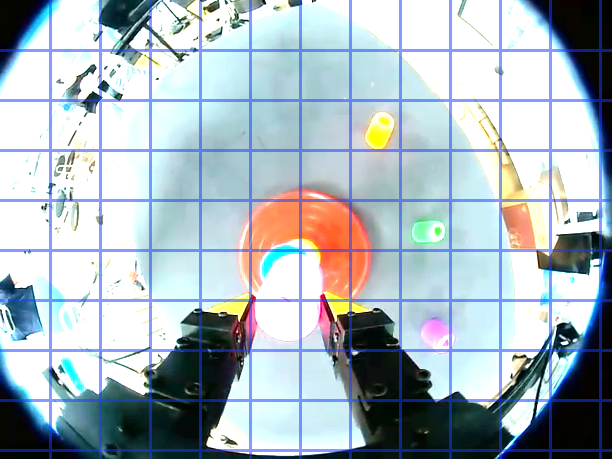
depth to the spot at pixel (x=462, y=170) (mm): 226
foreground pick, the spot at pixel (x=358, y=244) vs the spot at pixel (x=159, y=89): spot at pixel (x=358, y=244)
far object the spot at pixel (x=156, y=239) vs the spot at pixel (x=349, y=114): spot at pixel (x=156, y=239)
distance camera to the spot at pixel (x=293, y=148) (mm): 279
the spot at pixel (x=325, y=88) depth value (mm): 274
